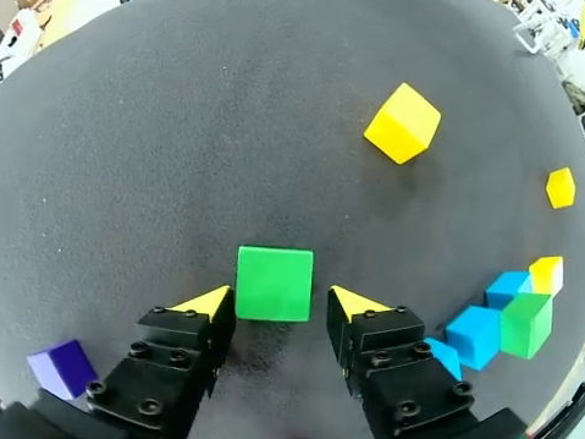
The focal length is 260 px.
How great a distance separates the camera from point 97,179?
0.119 m

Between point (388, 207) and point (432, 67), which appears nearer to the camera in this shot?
point (388, 207)

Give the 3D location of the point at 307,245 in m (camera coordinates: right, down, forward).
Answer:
(0.008, 0.013, 0.134)

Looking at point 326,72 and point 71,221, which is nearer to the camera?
point 71,221

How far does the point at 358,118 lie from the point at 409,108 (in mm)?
36

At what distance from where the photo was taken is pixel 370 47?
0.515 feet

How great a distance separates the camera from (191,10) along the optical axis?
0.139 metres

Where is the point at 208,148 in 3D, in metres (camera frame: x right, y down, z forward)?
(-0.046, -0.038, 0.131)

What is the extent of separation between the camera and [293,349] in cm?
12.6

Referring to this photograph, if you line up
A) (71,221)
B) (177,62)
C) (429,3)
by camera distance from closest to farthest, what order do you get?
1. (71,221)
2. (177,62)
3. (429,3)

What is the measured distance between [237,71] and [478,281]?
0.718 feet

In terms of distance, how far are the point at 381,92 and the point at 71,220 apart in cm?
21.7

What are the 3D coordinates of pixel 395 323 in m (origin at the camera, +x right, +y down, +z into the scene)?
(0.034, 0.035, 0.076)

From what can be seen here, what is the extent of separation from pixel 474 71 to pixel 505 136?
0.071 m

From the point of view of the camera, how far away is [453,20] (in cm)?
18.6

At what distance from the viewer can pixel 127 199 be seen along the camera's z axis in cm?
12.1

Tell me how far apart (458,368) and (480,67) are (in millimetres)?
271

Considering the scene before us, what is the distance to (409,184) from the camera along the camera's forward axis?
0.147 m

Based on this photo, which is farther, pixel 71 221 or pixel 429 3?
pixel 429 3

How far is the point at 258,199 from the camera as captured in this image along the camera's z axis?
133 mm

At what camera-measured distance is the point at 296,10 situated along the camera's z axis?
0.499 ft

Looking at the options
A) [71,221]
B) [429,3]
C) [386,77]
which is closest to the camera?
[71,221]

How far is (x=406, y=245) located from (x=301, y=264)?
0.075 m
